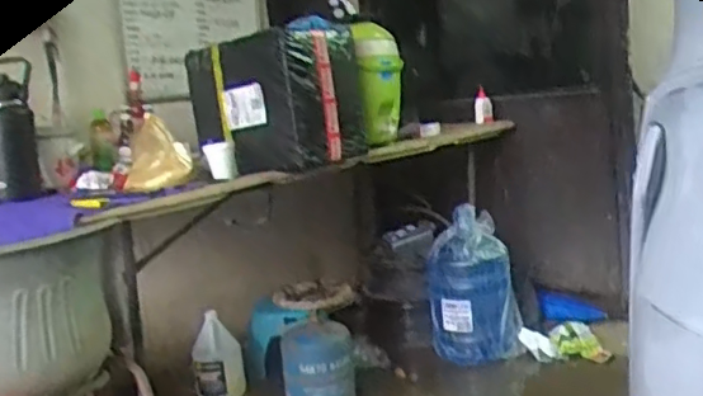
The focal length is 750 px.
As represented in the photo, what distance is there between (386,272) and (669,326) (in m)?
2.137

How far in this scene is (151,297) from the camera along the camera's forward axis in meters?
2.318

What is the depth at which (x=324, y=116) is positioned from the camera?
1.826 meters

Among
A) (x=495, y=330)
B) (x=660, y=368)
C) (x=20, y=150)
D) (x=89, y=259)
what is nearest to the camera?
(x=660, y=368)

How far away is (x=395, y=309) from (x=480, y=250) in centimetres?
38.8

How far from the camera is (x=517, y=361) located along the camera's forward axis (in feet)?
7.896

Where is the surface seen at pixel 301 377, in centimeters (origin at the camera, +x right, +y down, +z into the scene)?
(-13.7, 49.2, 205.6)

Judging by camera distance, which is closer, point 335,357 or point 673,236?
point 673,236

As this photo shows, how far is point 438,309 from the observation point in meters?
2.365

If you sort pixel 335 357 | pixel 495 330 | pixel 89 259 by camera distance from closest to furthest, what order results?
1. pixel 89 259
2. pixel 335 357
3. pixel 495 330

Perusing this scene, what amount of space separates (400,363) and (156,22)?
1.324 metres

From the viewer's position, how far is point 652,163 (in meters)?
0.523

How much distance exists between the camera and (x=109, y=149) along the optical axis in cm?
191.8

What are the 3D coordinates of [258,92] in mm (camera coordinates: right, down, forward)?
(-225, -256, 1810)

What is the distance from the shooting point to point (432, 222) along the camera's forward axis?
2683 millimetres

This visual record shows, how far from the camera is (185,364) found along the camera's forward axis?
89.75 inches

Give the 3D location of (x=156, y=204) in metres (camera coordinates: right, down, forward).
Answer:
(-0.402, 0.014, 1.550)

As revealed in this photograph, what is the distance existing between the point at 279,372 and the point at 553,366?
903 millimetres

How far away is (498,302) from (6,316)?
150.5 cm

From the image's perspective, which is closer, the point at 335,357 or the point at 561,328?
the point at 335,357

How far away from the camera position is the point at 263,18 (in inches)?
105.09

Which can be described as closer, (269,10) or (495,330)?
(495,330)

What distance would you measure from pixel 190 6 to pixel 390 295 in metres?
1.133
